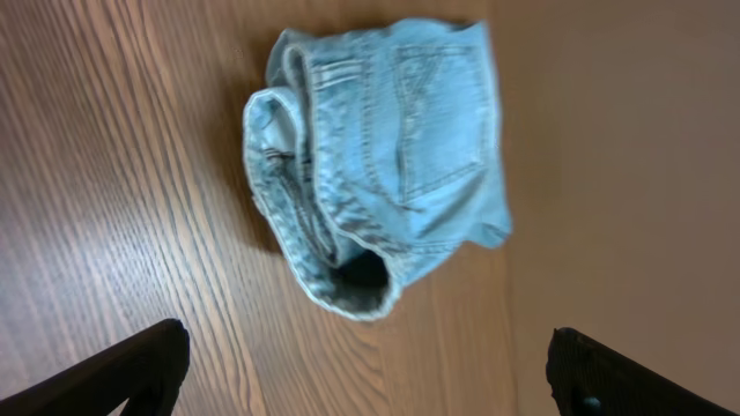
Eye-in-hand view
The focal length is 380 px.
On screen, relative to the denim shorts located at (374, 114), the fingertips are lower.
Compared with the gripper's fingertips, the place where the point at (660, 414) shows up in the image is lower.
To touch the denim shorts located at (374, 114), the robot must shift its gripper 0.002 m right, 0.011 m up and 0.214 m forward.
